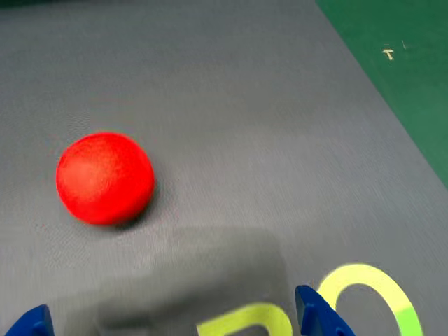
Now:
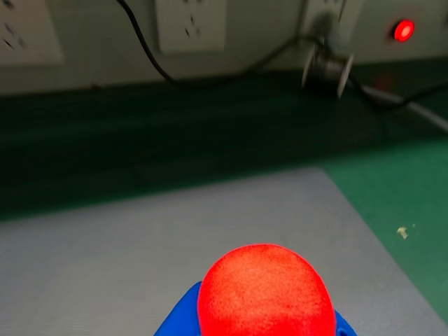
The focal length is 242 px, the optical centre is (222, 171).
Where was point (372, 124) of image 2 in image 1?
out of view
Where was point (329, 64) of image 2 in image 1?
out of view
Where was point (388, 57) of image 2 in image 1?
out of view
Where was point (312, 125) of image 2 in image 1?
out of view
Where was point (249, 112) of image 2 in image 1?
out of view
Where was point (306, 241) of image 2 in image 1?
[250, 90]
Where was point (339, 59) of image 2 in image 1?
out of view
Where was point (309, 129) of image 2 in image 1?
out of view
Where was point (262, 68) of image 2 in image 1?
out of view
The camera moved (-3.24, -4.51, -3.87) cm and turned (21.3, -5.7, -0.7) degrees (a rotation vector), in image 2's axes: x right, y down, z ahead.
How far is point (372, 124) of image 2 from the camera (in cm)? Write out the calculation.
In image 1: out of view, so can't triangulate
Depth by eye: about 29.4 cm
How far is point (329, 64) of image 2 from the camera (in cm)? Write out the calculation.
In image 1: out of view, so can't triangulate
Depth by eye: about 33.7 cm
